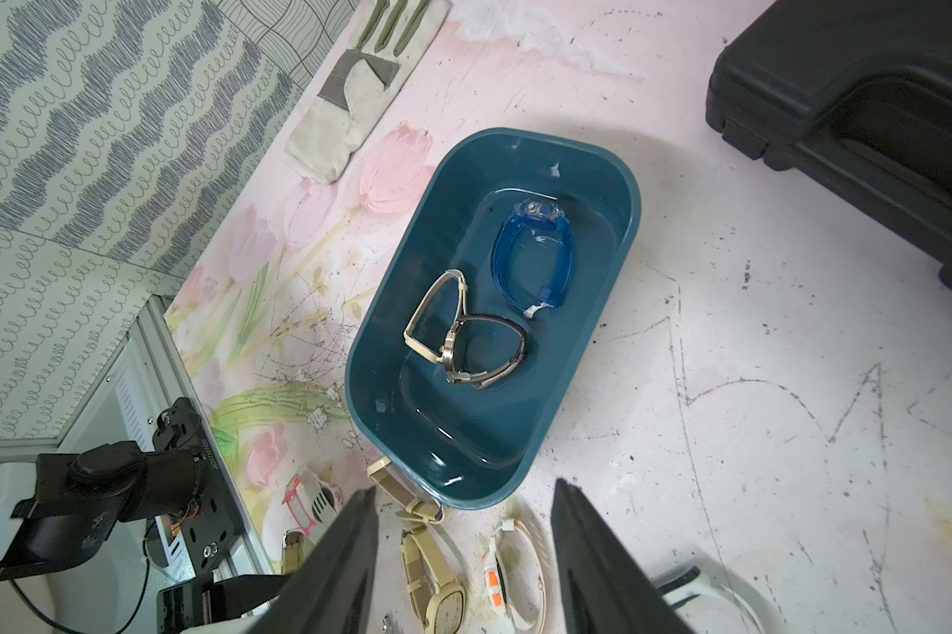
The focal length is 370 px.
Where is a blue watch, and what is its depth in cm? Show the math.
Position in the image: (537, 215)
Endpoints: (492, 252), (571, 265)
Span in the image = sqrt((571 - 492)**2 + (265 - 252)**2) = 80 px
Real span ~ 6.8 cm
Distance from the camera = focal length * real span / span in the image = 370 * 6.8 / 80 = 31.4 cm
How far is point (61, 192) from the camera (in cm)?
45.8
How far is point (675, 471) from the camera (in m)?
0.241
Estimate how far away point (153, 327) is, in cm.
56.7
